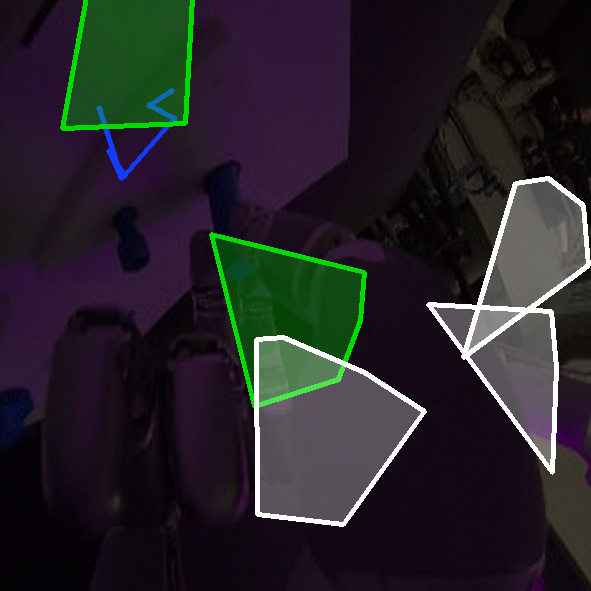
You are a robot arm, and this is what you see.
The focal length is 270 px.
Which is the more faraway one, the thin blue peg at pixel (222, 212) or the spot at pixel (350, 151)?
spot at pixel (350, 151)
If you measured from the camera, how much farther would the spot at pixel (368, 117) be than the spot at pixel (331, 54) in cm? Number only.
7.7
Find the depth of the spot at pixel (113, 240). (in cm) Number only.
11.2
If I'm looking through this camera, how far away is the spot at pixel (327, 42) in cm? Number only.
10.3
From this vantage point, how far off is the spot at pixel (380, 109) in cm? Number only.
18.7
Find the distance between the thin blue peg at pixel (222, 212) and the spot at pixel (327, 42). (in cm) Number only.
8.0
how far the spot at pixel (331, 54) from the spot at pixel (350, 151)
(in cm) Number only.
11.9
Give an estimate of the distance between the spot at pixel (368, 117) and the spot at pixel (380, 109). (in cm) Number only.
1.2
